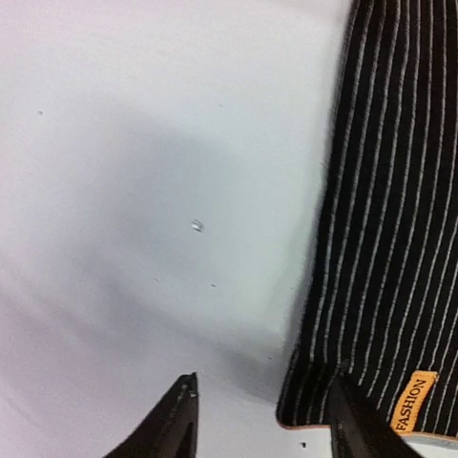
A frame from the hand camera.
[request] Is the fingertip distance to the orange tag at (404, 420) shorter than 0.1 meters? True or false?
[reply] true
